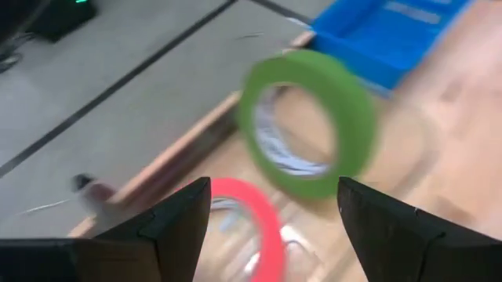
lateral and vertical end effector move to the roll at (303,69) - 0.023 metres to the right, then 0.044 metres up.
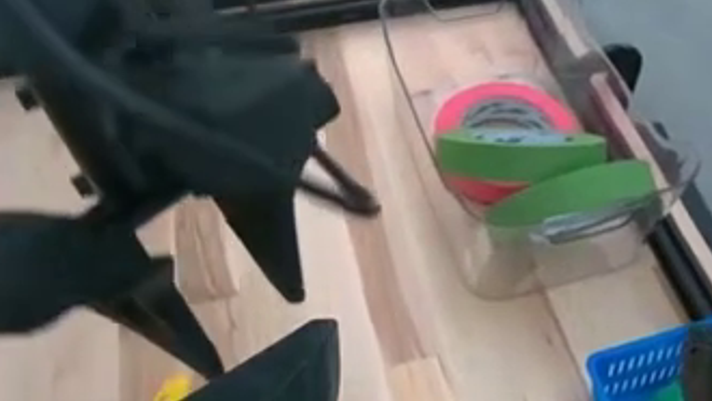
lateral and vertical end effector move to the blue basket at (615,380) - 0.099 metres to the right, then 0.197 metres down.
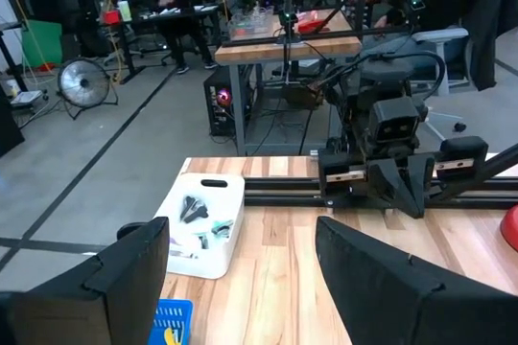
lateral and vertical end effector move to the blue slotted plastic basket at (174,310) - 0.069 metres to the left, then 0.270 metres down.
